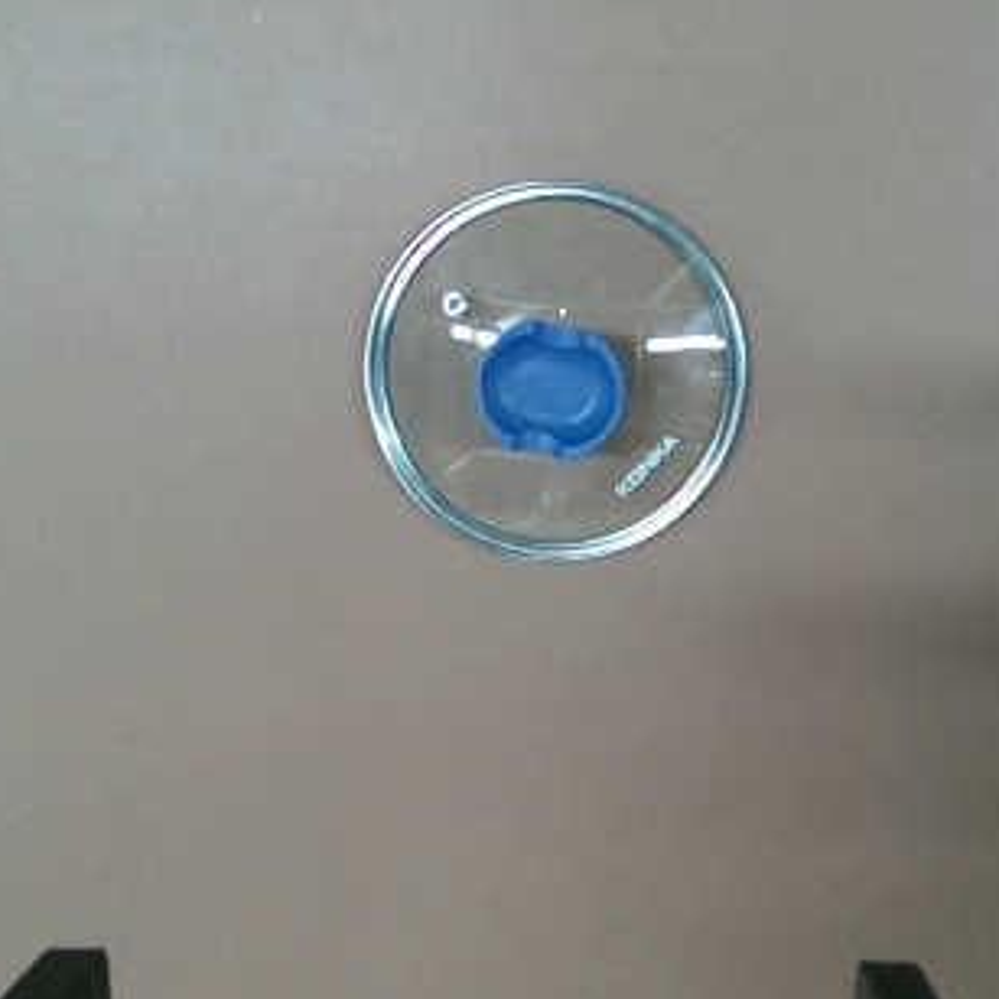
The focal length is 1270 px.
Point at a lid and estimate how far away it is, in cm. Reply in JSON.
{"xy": [558, 356], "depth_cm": 51.7}
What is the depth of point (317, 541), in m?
0.599
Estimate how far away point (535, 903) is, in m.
0.638
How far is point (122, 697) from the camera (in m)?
0.623
